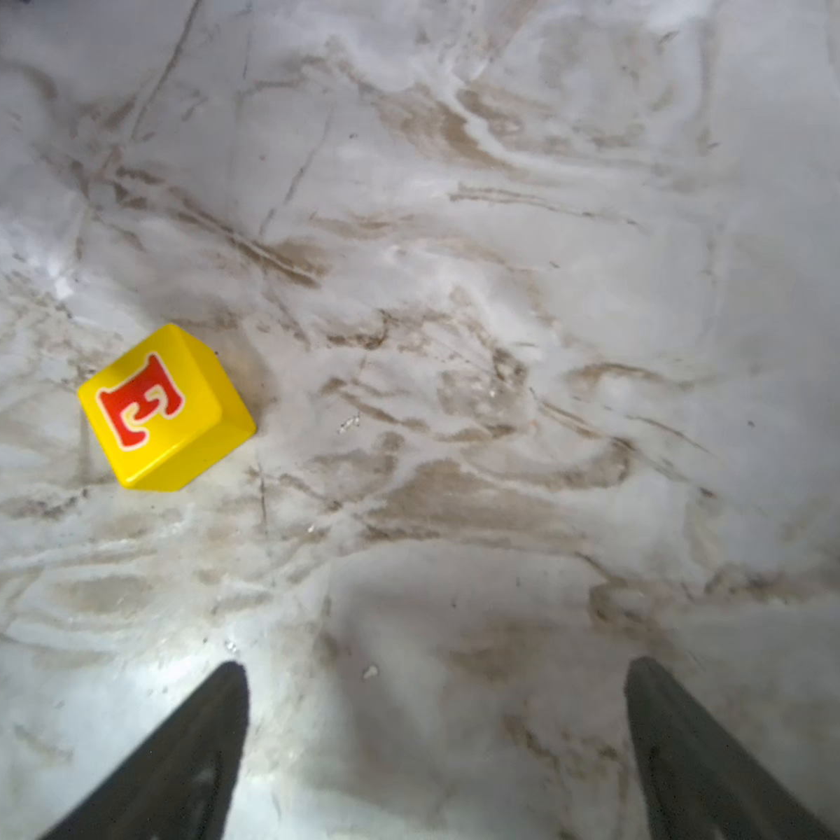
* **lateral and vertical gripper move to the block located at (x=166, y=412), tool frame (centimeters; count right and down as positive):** [-6.6, -3.8]
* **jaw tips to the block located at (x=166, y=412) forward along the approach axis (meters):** 0.039
